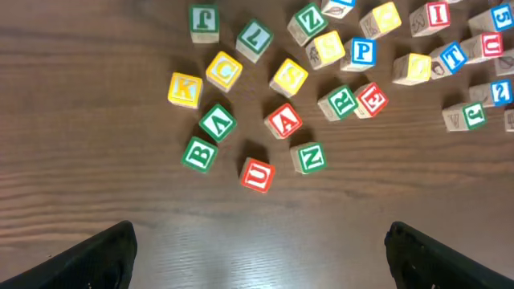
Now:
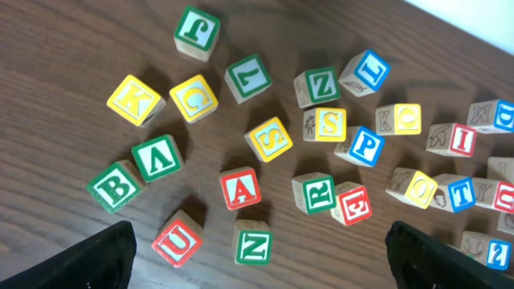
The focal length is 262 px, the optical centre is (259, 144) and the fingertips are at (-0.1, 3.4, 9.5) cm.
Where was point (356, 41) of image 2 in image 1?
out of view
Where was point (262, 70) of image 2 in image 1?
[262, 28]
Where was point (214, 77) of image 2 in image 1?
[229, 50]
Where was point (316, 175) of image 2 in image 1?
[335, 90]
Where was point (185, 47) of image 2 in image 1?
[200, 37]
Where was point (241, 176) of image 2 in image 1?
[281, 111]
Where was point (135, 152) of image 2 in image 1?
[202, 124]
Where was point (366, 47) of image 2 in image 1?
out of view
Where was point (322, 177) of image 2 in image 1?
[339, 88]
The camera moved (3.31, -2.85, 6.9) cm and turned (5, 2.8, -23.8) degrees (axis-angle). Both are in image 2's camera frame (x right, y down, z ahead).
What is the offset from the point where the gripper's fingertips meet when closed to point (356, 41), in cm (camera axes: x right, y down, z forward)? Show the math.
Match in image 1: out of view, so can't triangulate
Depth by eye ≈ 27.4 cm
Right of the camera ≈ 10.3 cm
Down from the camera ≈ -10.9 cm
From the fingertips = (right, down, depth) - fingertips = (10.3, -10.9, 27.4) - (-0.1, 3.4, 9.5) = (10.4, -14.3, 17.9) cm
Between the fingers? no
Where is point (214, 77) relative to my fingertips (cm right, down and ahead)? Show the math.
Match in image 1: (229, 50)
Lens distortion: small
Corrected for the turn = (229, 50) rotated by (-5, -2.8, 23.8) degrees = (252, 68)
Shift in x = 252 - 214 = 38 px
Pixels from centre = 252 - 259 = -7 px
Depth = (focal length * move right - pixels from centre * move ahead) / shift = (262 * 3.31 - (-7) * 6.9) / 38 = (867.22 - (-48.3)) / 38 = 915.52 / 38 = 24.1 cm
Right of the camera = (x - centre x) * depth / focal length = (214 - 259) * 24.1 / 262 = -4.1 cm
Down from the camera = (y - centre y) * depth / focal length = (77 - 144) * 24.1 / 262 = -6.2 cm
From the fingertips = (right, down, depth) - fingertips = (-4.1, -6.2, 24.1) - (-0.1, 3.4, 9.5) = (-4.0, -9.6, 14.6) cm
Between the fingers? no
